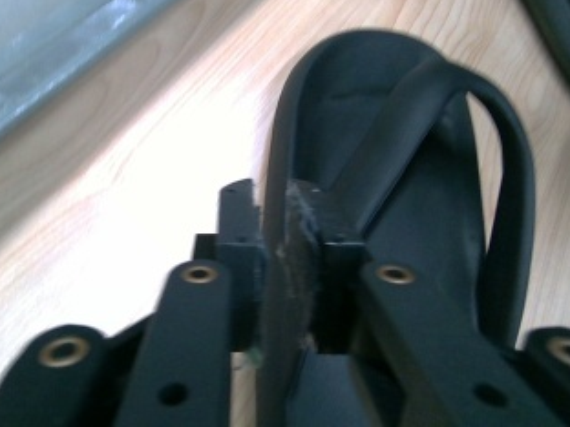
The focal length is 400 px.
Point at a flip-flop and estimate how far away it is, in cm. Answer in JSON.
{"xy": [373, 134], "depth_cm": 17.0}
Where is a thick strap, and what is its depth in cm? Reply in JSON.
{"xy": [437, 81], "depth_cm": 17.5}
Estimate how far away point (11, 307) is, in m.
0.166
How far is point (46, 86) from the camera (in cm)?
20.8
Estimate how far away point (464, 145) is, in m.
0.237
